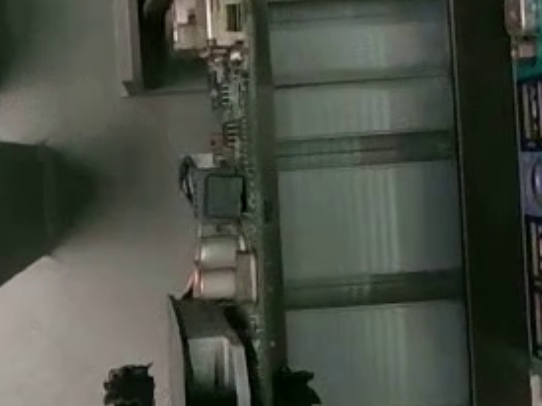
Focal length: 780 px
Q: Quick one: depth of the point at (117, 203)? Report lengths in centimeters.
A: 20.9
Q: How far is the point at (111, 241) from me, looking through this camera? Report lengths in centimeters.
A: 20.9
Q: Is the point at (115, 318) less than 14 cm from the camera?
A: no
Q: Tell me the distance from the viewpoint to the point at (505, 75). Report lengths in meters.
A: 0.206
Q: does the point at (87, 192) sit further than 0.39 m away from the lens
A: no
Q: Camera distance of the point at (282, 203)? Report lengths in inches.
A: 8.7
